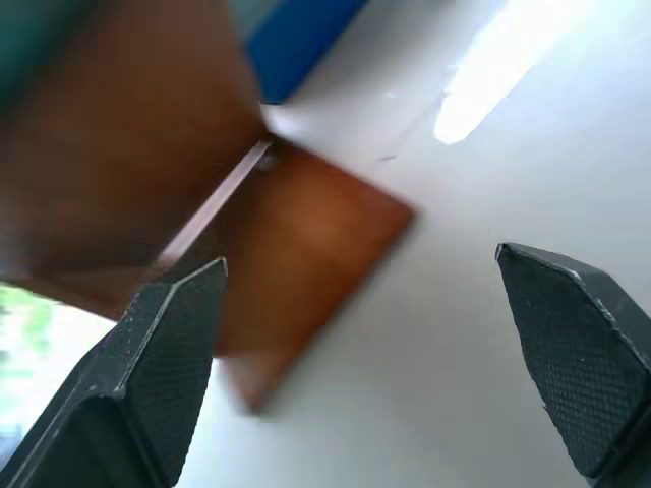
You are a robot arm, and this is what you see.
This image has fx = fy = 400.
The scene depth at point (x=145, y=426) is 61 millimeters.
The scene depth at point (x=567, y=302) is 73 millimeters.
The scene depth at point (x=558, y=356) is 76 millimeters.
The scene depth at point (x=539, y=323) is 83 millimeters.
The scene depth at point (x=523, y=96) is 221 millimeters.
The scene depth at point (x=280, y=136) is 337 millimeters.
